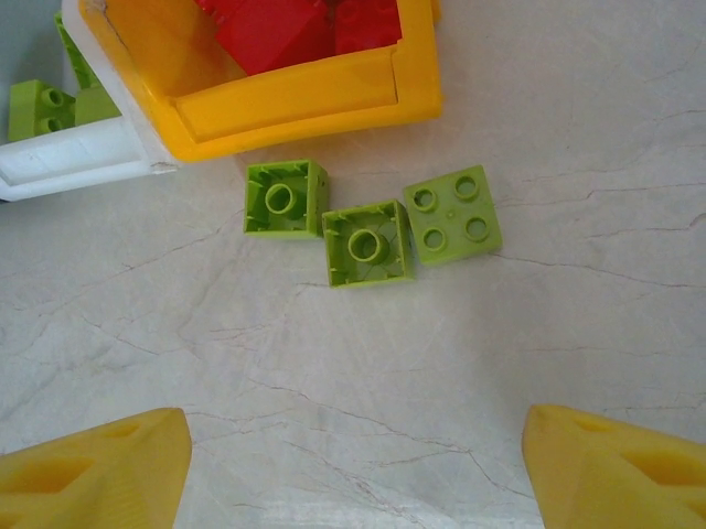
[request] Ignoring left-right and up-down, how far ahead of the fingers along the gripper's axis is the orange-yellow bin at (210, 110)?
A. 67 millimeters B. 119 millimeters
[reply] B.
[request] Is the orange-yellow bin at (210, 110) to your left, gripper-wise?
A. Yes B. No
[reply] A.
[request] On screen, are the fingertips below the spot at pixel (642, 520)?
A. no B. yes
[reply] A.
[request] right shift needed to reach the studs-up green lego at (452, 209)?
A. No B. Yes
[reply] B.
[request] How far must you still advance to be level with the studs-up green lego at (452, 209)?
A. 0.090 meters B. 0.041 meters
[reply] A.
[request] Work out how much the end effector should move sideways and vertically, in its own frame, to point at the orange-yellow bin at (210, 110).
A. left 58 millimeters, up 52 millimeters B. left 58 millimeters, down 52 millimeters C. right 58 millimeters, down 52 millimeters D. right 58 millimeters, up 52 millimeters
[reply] A.
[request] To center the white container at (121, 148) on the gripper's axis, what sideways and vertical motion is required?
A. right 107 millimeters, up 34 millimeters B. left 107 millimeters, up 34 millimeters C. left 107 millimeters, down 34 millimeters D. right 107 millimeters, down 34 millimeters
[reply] B.
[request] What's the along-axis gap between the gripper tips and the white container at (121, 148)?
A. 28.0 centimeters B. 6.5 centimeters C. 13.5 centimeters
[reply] C.
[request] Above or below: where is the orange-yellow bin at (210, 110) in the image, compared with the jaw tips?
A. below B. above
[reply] B.
